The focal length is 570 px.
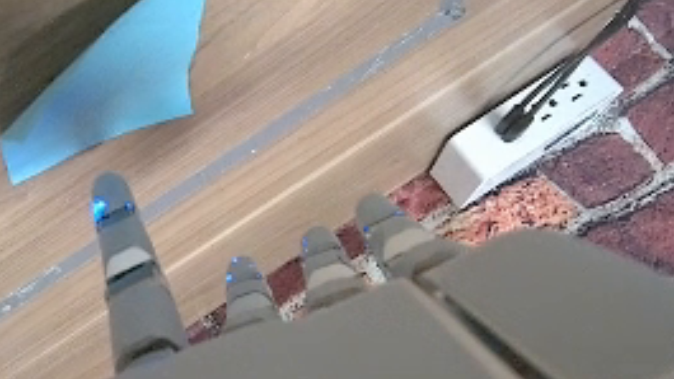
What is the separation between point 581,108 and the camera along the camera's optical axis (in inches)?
23.34

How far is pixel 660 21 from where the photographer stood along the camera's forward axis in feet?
2.223

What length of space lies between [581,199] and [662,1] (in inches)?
7.75

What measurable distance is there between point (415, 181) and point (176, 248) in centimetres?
32.0

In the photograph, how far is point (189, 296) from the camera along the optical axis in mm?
452

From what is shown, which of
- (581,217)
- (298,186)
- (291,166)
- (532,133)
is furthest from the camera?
(581,217)

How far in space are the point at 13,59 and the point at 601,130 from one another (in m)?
0.625

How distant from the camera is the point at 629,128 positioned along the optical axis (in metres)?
0.672

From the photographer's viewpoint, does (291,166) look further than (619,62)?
No

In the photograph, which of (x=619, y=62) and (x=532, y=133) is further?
(x=619, y=62)

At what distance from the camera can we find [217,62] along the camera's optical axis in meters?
0.229

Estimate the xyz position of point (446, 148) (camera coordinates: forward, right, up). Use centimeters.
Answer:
(58.1, 9.2, 3.4)

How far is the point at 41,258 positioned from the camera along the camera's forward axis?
25.3 cm

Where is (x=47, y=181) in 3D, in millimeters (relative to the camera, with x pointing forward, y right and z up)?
(209, -117, 3)

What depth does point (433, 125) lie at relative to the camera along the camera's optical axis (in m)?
0.513

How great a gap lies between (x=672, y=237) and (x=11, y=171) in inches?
24.33

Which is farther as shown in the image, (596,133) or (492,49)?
(596,133)

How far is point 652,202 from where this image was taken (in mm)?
655

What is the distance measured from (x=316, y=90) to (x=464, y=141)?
11.24 inches

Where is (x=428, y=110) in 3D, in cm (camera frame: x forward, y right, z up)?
(46.5, 6.1, 5.4)

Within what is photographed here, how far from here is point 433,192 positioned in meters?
0.622

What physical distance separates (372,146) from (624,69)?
0.345 meters

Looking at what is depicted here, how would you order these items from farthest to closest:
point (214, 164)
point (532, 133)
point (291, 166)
point (532, 133) → point (291, 166) → point (214, 164)
